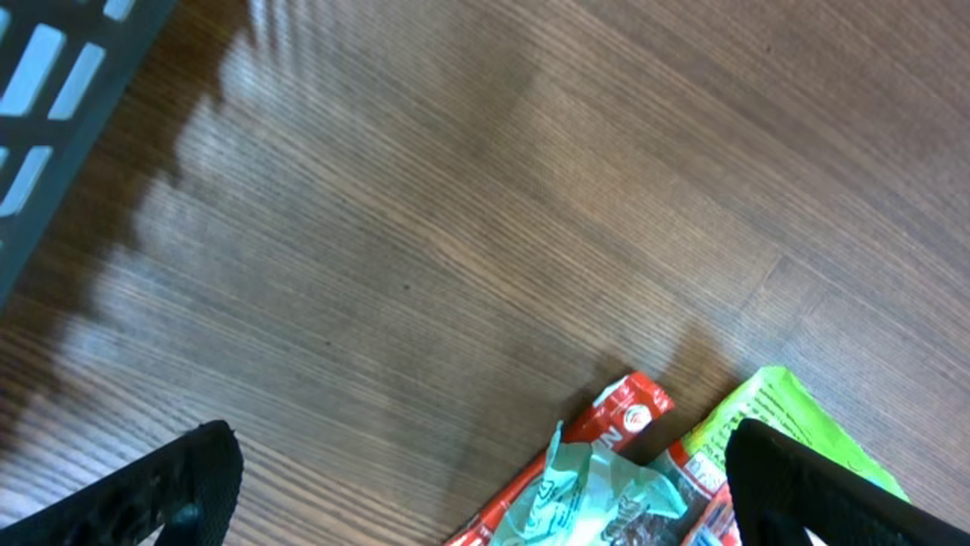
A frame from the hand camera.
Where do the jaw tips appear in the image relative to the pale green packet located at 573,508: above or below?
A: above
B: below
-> A
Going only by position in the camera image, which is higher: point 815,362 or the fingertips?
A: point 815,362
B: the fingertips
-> A
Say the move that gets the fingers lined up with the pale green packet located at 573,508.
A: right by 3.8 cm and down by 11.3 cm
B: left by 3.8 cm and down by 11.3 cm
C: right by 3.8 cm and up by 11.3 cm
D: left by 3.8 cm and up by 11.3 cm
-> A
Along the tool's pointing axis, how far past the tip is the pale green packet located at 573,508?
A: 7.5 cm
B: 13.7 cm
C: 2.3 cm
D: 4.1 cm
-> A
